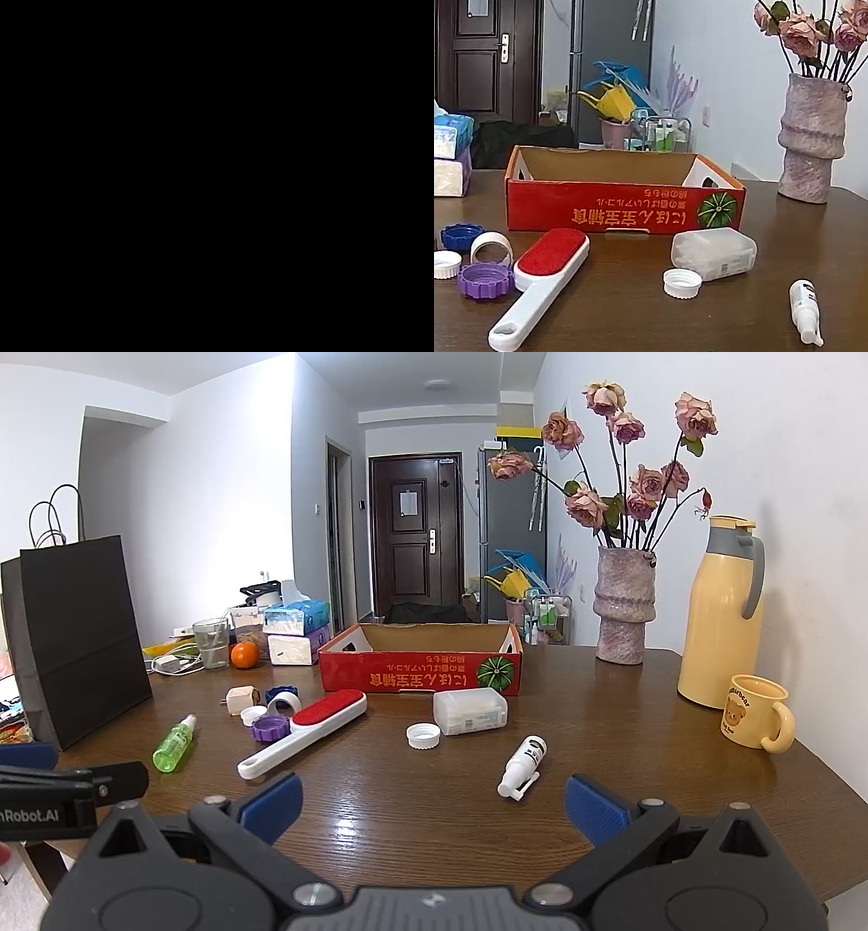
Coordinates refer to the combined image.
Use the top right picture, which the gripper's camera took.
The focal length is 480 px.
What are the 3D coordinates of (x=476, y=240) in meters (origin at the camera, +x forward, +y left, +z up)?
(0.496, 0.190, -0.069)

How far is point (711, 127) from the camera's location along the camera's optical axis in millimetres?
2290

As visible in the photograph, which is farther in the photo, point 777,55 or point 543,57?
point 543,57

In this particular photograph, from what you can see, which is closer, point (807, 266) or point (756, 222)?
point (807, 266)

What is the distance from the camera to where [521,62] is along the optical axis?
16.142ft

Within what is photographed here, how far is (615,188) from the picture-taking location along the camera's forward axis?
0.638 meters

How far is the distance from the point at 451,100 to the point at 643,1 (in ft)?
8.535

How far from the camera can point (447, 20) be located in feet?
15.135

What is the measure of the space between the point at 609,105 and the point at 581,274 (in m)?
2.626

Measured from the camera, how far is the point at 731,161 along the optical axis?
80.05 inches

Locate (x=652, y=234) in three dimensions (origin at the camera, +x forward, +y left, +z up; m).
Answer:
(0.670, -0.002, -0.081)

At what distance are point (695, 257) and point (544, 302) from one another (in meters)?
0.193

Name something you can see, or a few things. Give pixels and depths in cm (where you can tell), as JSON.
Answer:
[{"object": "red-and-white lint brush", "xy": [540, 285], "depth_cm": 44.4}, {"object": "purple cap", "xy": [484, 279], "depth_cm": 46.3}, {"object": "clear plastic case", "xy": [714, 252]}, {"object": "small white bottle", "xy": [805, 310], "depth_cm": 45.1}, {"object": "open red cardboard box", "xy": [624, 204], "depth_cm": 64.9}]

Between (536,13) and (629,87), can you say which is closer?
(629,87)

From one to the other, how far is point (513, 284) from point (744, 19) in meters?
1.706

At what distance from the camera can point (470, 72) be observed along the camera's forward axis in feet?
15.794

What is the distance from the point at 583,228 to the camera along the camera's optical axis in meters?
0.648

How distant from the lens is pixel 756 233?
0.730 meters
